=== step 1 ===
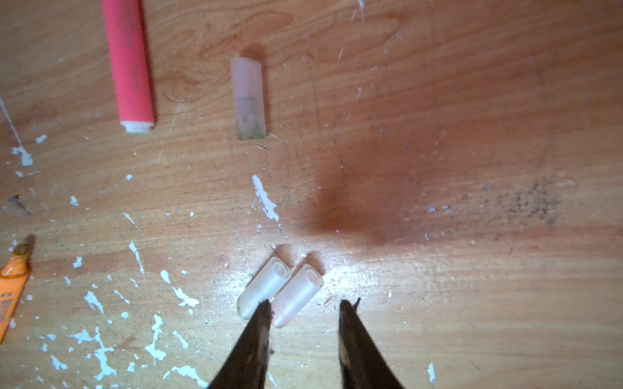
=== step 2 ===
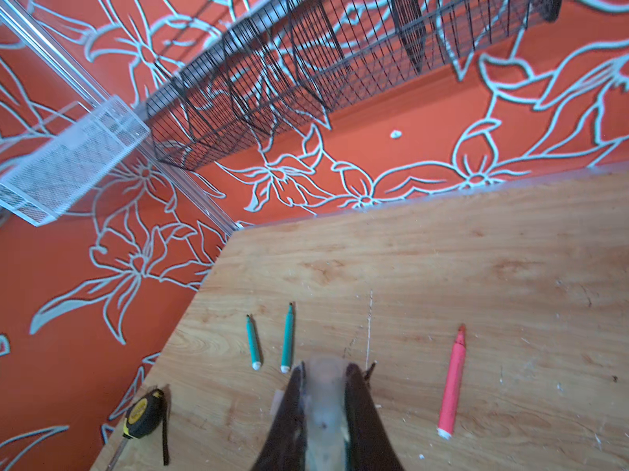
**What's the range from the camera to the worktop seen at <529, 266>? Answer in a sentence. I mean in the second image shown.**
The depth of the worktop seen at <529, 266> is 351 mm.

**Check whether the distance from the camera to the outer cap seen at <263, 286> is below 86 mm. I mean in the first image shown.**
No

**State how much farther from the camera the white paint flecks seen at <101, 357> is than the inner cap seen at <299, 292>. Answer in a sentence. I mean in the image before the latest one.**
The additional distance from the camera to the white paint flecks seen at <101, 357>, beyond the inner cap seen at <299, 292>, is 53 mm.

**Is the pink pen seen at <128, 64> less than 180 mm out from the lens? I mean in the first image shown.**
Yes

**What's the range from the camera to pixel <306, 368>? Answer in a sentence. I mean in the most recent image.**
Pixel <306, 368> has a depth from the camera of 91 mm.

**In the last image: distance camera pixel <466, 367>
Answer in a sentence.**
The camera depth at pixel <466, 367> is 323 mm.

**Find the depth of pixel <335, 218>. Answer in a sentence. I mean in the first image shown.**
From where the picture was taken, pixel <335, 218> is about 124 mm away.

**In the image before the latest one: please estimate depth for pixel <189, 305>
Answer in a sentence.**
Seen from the camera, pixel <189, 305> lies at a depth of 151 mm.

